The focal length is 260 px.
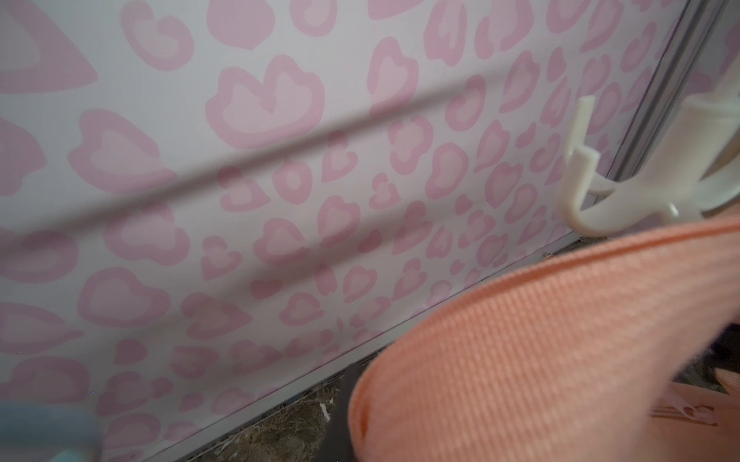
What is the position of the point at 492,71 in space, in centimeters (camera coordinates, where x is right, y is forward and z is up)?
(15.2, 30.1, 17.4)

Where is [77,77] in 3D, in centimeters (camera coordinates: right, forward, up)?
(-19.3, 17.6, 9.7)

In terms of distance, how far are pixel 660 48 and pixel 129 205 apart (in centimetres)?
71.6

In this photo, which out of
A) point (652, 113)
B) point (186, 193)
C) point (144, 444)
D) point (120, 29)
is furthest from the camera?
point (652, 113)

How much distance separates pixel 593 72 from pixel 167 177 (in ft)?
1.776

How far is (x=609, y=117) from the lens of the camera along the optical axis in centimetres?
42.9

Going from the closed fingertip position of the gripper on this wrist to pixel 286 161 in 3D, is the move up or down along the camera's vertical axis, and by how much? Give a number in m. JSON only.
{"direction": "up", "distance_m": 0.114}

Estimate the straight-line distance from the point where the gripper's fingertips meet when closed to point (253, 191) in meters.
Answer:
0.215

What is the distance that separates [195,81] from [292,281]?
0.721 feet

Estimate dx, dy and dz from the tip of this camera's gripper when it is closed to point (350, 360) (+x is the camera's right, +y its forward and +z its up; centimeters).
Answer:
(-2.0, 34.2, -15.6)

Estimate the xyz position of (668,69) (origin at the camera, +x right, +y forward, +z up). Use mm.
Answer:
(476, 402, 234)

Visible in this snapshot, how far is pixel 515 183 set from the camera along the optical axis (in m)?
0.418

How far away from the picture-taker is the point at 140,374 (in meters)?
0.308

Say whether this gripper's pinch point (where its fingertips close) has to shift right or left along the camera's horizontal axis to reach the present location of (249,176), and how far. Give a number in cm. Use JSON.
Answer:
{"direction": "left", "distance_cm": 10.8}

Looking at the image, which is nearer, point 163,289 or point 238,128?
point 238,128

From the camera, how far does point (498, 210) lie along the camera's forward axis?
1.434 ft

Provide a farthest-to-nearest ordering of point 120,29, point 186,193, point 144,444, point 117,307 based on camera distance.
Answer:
point 144,444
point 117,307
point 186,193
point 120,29

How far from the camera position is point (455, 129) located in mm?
321

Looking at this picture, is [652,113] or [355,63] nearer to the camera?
[355,63]

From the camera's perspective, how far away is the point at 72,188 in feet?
0.662

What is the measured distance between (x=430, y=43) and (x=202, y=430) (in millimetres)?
567

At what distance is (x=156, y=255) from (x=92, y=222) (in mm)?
52

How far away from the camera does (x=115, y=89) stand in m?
0.186

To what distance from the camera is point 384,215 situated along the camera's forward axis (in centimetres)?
34.2

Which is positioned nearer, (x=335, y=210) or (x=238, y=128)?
(x=238, y=128)

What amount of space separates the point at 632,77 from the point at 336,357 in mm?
633

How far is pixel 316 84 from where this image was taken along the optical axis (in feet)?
0.775
